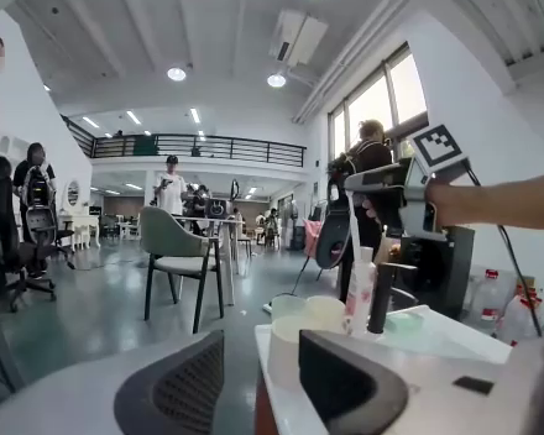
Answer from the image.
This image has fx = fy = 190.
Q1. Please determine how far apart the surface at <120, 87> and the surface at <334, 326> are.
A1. 8.29 meters.

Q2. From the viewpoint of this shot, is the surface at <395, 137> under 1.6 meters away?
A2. No.

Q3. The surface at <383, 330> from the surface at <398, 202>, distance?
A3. 0.36 meters.

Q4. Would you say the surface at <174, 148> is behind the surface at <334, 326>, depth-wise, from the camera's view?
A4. Yes.

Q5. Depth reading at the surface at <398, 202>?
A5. 0.26 meters.

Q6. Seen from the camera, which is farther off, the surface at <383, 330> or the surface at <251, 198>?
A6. The surface at <251, 198>.

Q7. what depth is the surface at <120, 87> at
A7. 4.66 meters.

